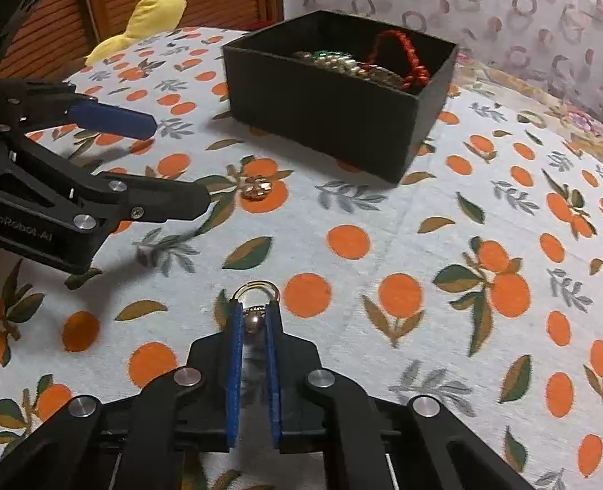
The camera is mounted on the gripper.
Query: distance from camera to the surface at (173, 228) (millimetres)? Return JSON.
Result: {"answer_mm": 164}
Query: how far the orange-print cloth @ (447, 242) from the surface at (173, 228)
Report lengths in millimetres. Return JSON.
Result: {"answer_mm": 141}
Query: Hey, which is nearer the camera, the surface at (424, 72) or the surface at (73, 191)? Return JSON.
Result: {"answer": "surface at (73, 191)"}
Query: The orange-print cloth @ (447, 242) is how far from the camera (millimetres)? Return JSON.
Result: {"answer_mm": 163}
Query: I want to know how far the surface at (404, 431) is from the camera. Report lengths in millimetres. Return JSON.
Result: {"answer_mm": 71}
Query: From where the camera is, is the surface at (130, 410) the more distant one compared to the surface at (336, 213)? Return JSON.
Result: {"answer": false}
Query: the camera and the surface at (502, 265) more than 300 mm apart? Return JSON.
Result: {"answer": false}
